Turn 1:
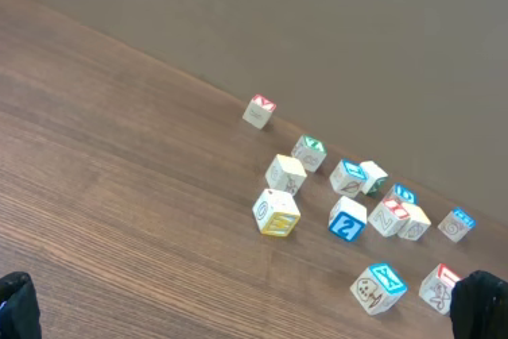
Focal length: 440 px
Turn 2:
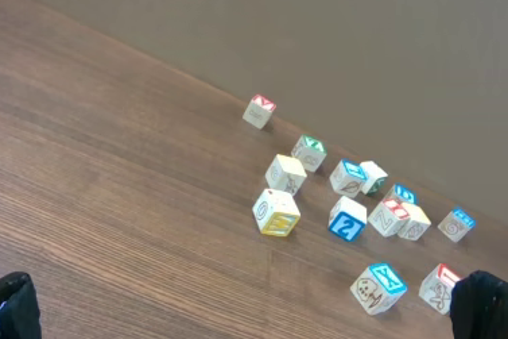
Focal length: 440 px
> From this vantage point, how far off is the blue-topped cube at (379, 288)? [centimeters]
roughly 37.3 cm
